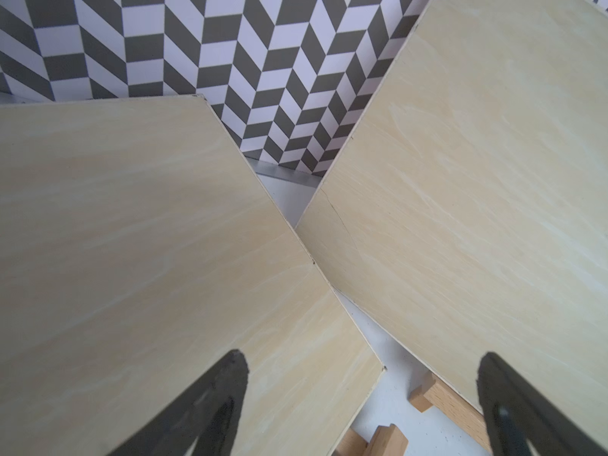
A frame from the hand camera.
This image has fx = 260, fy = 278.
- the spot at pixel (208, 216) → the spot at pixel (329, 113) length (centimetres): 20.7
- the spot at pixel (440, 262) depth (from camera) (centimetres): 22.9
- nearest pick (the spot at pixel (556, 249), the spot at pixel (329, 113)): spot at pixel (556, 249)
- the spot at pixel (113, 140) → the spot at pixel (390, 259) length (centimetres): 25.6
- camera depth of the spot at pixel (582, 206) (centimetres): 17.2
- which farther the spot at pixel (208, 216) vs the spot at pixel (390, 259): spot at pixel (390, 259)
- the spot at pixel (113, 140) z-depth (centimetres): 22.0
- spatial distance the spot at pixel (440, 262) to the spot at pixel (582, 206) (centimetres): 11.3
